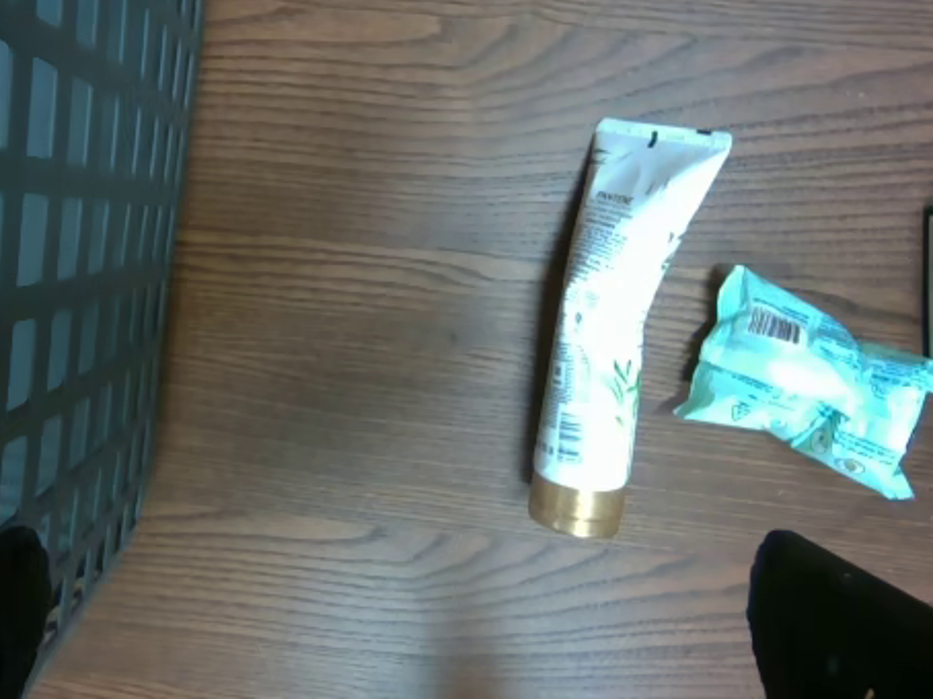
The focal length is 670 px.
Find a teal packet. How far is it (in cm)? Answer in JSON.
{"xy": [812, 387], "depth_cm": 32.1}
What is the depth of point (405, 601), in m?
0.40
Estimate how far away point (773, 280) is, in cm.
35.8
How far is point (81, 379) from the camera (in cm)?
25.1
